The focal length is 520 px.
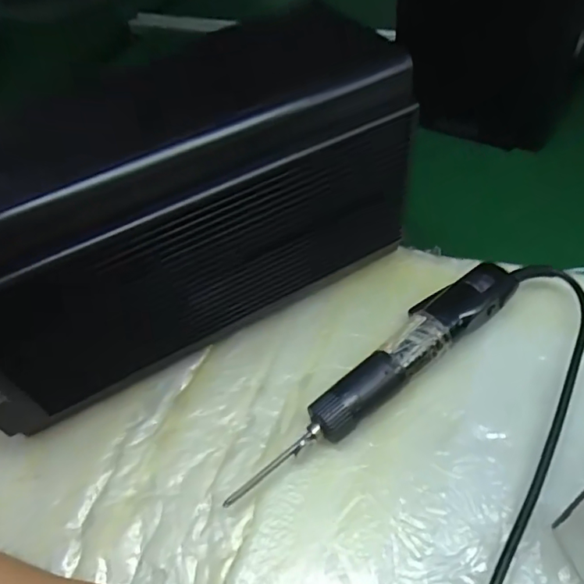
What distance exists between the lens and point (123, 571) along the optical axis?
35.1 centimetres

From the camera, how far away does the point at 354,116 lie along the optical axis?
0.341m

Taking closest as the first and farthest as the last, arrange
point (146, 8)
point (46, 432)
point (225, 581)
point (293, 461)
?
point (225, 581), point (293, 461), point (46, 432), point (146, 8)

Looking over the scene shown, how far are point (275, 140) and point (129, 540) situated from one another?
28.8 centimetres

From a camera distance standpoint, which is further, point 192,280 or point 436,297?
point 436,297

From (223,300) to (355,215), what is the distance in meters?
0.120

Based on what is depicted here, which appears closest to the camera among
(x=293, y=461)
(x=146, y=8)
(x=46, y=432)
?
(x=293, y=461)

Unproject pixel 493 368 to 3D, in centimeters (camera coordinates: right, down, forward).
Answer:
(15.4, 5.8, 39.9)

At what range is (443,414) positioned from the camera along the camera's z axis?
1.258 feet

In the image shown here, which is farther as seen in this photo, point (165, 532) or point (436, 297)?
point (436, 297)

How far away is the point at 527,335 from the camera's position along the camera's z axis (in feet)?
1.358

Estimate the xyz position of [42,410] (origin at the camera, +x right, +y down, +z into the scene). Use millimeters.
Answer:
(-182, 86, 379)

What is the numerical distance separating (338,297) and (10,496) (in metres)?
0.299

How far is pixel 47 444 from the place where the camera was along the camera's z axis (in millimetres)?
408

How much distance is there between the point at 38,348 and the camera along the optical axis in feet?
1.091

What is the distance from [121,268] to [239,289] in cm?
9.0

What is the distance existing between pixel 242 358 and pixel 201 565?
6.25 inches

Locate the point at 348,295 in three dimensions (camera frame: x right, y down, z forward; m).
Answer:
(0.051, 0.003, 0.466)

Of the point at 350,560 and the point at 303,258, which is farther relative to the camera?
the point at 303,258

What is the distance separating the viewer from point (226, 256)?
1.180 ft

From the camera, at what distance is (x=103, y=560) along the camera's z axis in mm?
352

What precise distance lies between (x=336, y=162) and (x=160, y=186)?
0.400 feet

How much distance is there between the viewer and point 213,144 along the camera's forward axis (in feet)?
1.040
